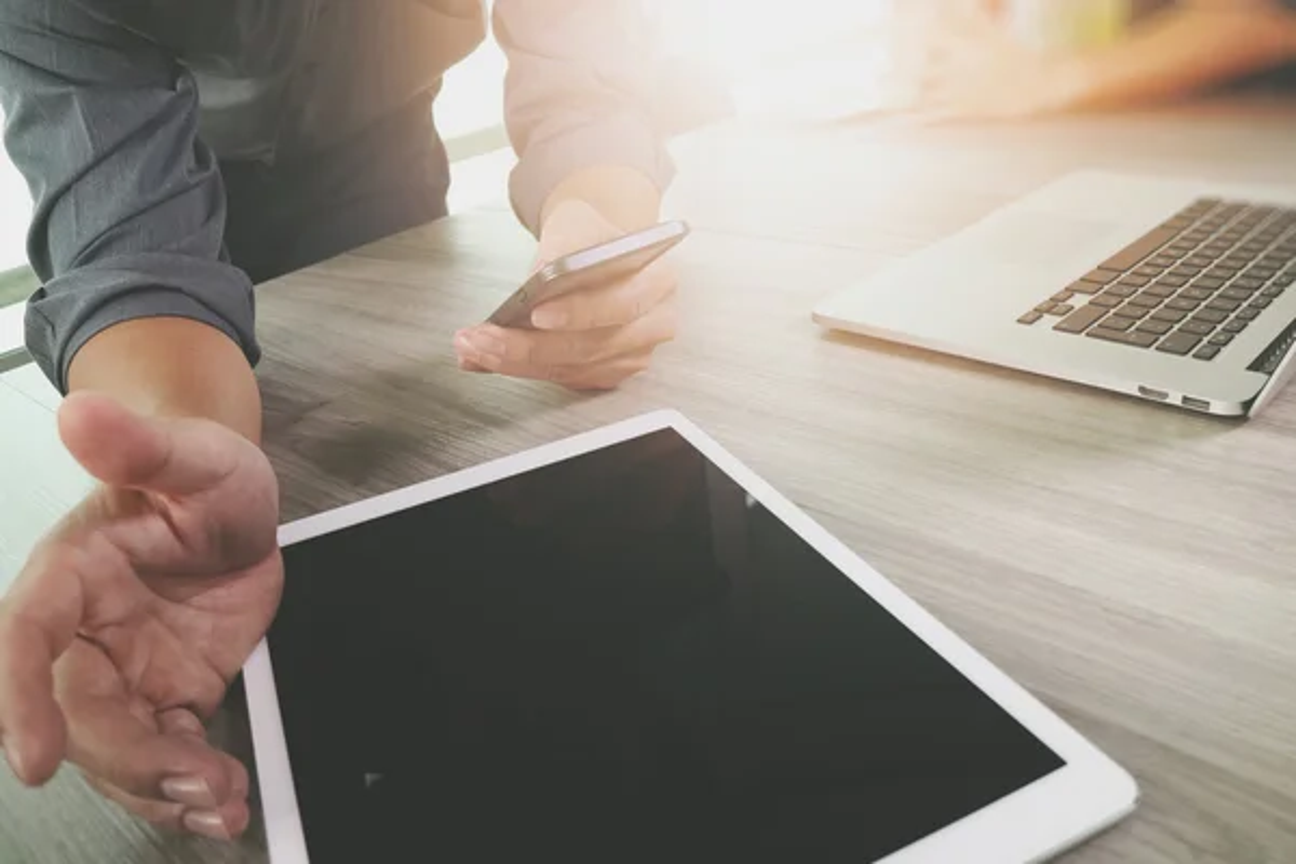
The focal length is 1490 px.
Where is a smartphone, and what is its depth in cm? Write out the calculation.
Position in the image: (588, 271)
Edge pixels: (489, 318), (687, 225)
Apparent span = √((687 − 489)² + (318 − 225)²) = 219 px
True span ≈ 11.9 cm
Depth = focal length × true span ÷ apparent span = 1490 × 11.9 ÷ 219 = 81.0 cm
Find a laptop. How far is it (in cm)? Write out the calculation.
Position in the image: (1109, 288)
Edge pixels: (815, 309), (1294, 288)
Apparent span = √((1294 − 815)² + (309 − 288)²) = 479 px
True span ≈ 26.7 cm
Depth = focal length × true span ÷ apparent span = 1490 × 26.7 ÷ 479 = 83.1 cm
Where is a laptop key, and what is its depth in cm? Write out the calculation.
Position in the image: (1139, 249)
Edge pixels: (1102, 268), (1178, 232)
Apparent span = √((1178 − 1102)² + (268 − 232)²) = 84 px
True span ≈ 4.8 cm
Depth = focal length × true span ÷ apparent span = 1490 × 4.8 ÷ 84 = 85.1 cm
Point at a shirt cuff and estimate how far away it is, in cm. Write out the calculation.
Position in the image: (135, 301)
Edge pixels: (27, 322), (251, 292)
Apparent span = √((251 − 27)² + (322 − 292)²) = 226 px
True span ≈ 13.3 cm
Depth = focal length × true span ÷ apparent span = 1490 × 13.3 ÷ 226 = 87.7 cm
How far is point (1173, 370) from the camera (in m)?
0.744
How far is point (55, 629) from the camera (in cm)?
59.3
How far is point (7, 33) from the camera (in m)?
0.953
